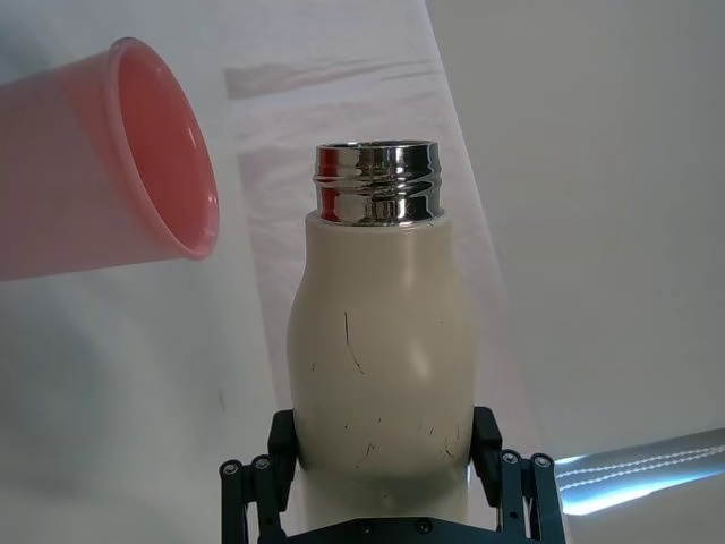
Q1. How much more depth does point (707, 275) have than the thermos seen at (381, 363)?
A1. 63.5 cm

Q2. Give the depth of point (451, 139) relative to the camera.
A2. 63.0 cm

Q3. What's the camera depth reading for point (552, 53)?
A3. 76.0 cm

Q4. Could you estimate how far point (162, 206) is from the camera?
A4. 16.5 cm

Q5. Is it point (560, 159) or point (34, 254) that's farther from the camera?
A5. point (560, 159)

Q6. does point (271, 283) sit further than 80 cm away from the lens
Answer yes or no.
A6. no

